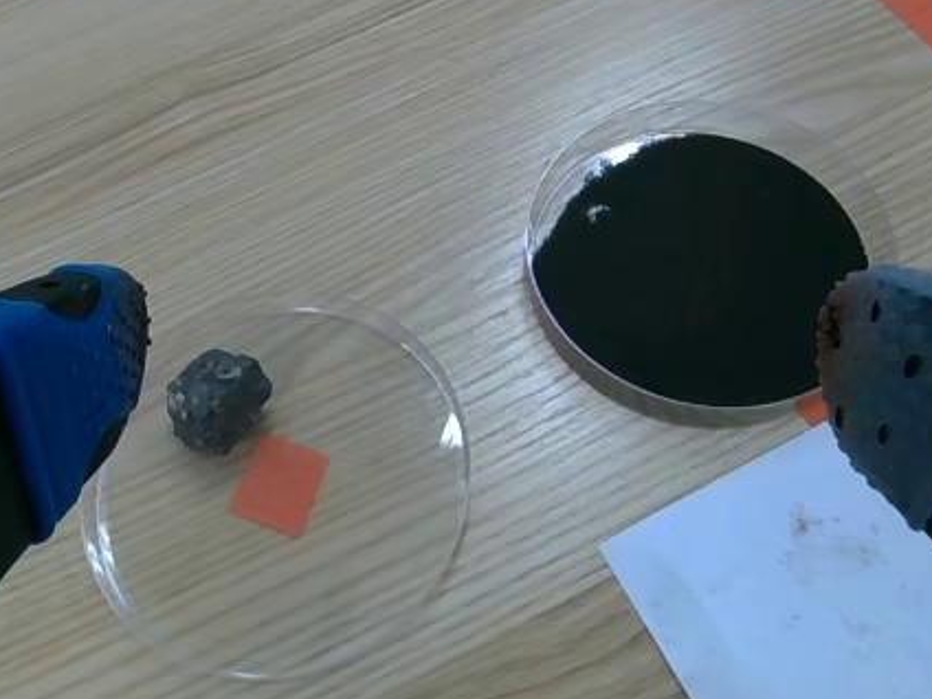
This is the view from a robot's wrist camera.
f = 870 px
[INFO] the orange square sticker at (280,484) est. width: 19 mm.
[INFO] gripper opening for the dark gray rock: 26 mm.
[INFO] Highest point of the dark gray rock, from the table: 20 mm.
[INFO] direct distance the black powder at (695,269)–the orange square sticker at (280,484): 115 mm.
